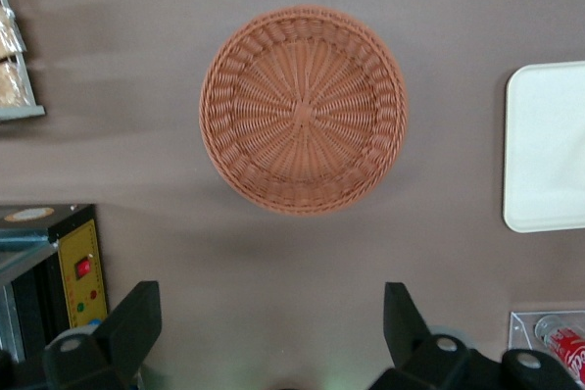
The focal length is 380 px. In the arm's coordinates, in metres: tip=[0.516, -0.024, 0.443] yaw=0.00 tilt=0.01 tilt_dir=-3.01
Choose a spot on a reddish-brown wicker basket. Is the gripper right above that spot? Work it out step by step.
Reddish-brown wicker basket: pixel (304, 96)
Spot straight below the gripper: (297, 153)
Error right in the picture ≈ 0.011 m
Error up in the picture ≈ 0.086 m
Picture right, in the arm's axes = (cos(yaw), sin(yaw)) = (cos(0.00), sin(0.00)) = (1.000, 0.000)
Picture up, in the arm's axes = (-sin(yaw), cos(yaw)) = (0.000, 1.000)
Move = error right × picture right + error up × picture up = 0.011 × (1.000, 0.000) + 0.086 × (0.000, 1.000) = (0.011, 0.086) m
Goal = tip + move = (0.516, -0.024) + (0.011, 0.086) = (0.527, 0.062) m
Distance to move = √(0.011² + 0.086²) = 0.087 m
Lined up (within 0.02 m)? 0.087 ≥ 0.02, so no
